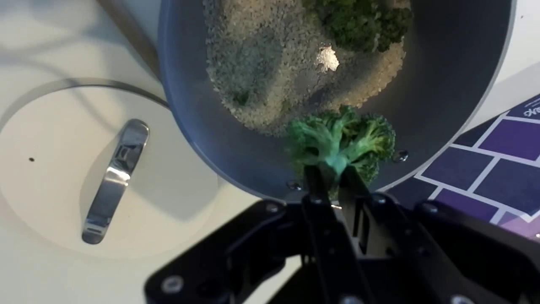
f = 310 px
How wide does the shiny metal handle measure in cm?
2.3

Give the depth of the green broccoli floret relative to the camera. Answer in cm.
17.1

